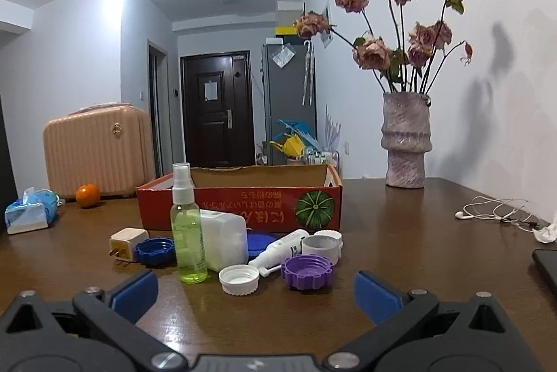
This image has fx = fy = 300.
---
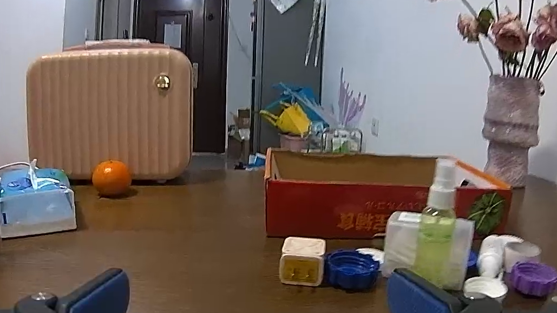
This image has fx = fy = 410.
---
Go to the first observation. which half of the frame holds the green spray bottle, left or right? left
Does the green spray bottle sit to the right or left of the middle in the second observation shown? right
